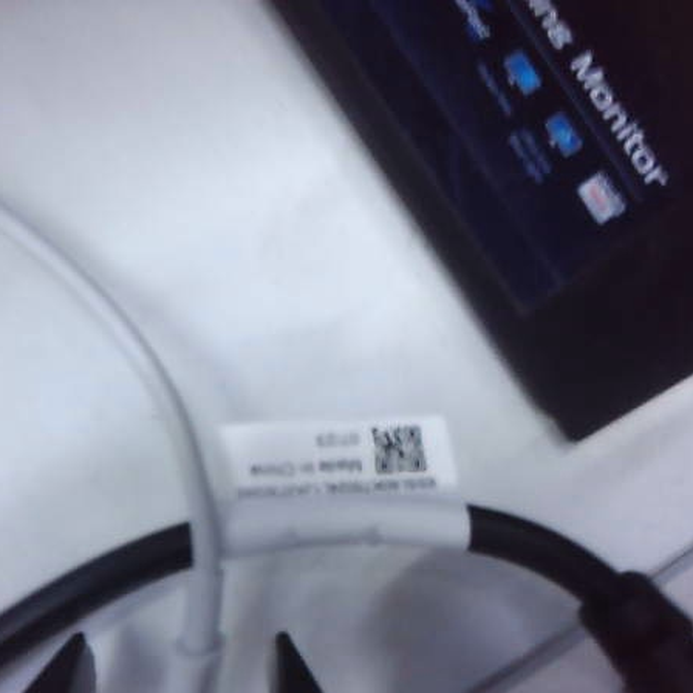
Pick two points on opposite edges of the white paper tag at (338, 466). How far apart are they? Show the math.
Real size ≈ 1.1 cm
Edges: (337, 422), (339, 493)
Size in the image = sqrt((339 - 337)^2 + (493 - 422)^2) = 71 px
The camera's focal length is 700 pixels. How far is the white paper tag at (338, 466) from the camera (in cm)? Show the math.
Distance from the camera = focal length * real size / size in the image = 700 * 1.1 / 71 = 10.8 cm
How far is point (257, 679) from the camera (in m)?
0.119
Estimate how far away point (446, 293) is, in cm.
14.2
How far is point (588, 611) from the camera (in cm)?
9.9
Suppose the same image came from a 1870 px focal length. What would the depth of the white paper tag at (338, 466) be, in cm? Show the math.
Distance from the camera = focal length * real size / size in the image = 1870 * 1.1 / 71 = 29.0 cm
